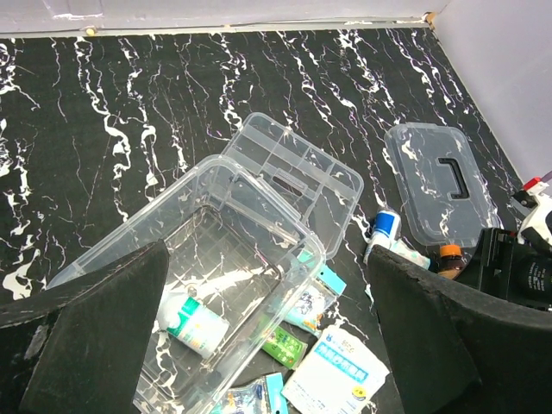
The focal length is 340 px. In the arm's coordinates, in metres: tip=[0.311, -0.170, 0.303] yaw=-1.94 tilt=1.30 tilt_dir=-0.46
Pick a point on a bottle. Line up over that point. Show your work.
Bottle: pixel (183, 316)
Going straight down, the gripper lands at: (199, 314)
Error right in the image ≈ -0.017 m
Error up in the image ≈ -0.003 m
Image right, in the arm's axes = (cos(yaw), sin(yaw)) = (cos(-1.94), sin(-1.94)) = (-0.361, -0.933)
Image up, in the arm's axes = (-sin(yaw), cos(yaw)) = (0.933, -0.361)
Move = error right × image right + error up × image up = -0.017 × (-0.361, -0.933) + (-0.003) × (0.933, -0.361) = (0.003, 0.017) m
Goal = tip + move = (0.311, -0.170) + (0.003, 0.017) = (0.314, -0.153) m
Distance to move = √(0.003² + 0.017²) = 0.017 m
Lined up before moving (within 0.02 m)? 0.017 < 0.02, so yes
